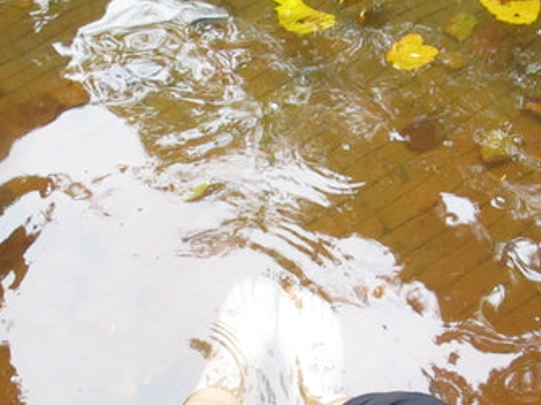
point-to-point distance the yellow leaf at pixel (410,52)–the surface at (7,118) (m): 0.76
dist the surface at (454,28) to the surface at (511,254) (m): 0.49
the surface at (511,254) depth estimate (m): 1.28
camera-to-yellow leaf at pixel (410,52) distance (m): 1.47
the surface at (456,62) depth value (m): 1.46
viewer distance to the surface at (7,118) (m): 1.45
